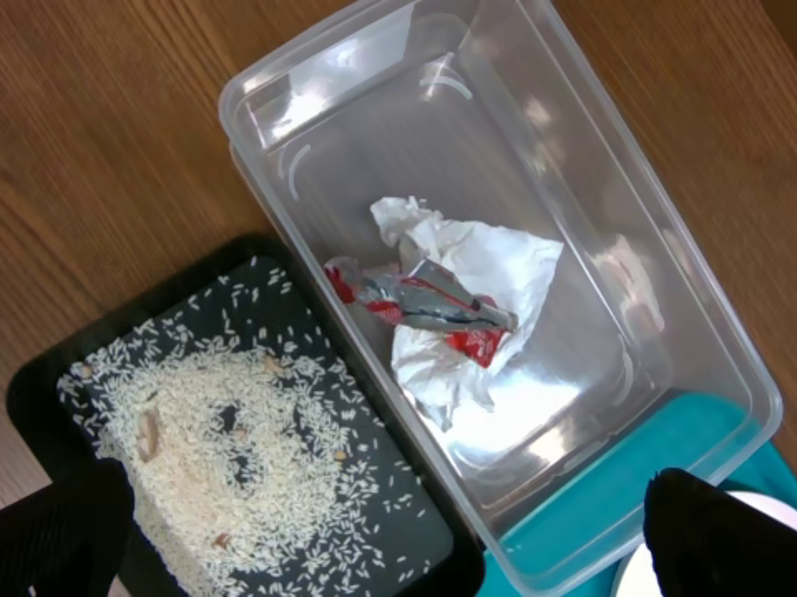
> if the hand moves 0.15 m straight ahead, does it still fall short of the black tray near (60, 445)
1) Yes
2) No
1
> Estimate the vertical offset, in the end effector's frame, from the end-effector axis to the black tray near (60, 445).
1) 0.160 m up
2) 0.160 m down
2
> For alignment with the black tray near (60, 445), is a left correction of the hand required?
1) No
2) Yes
2
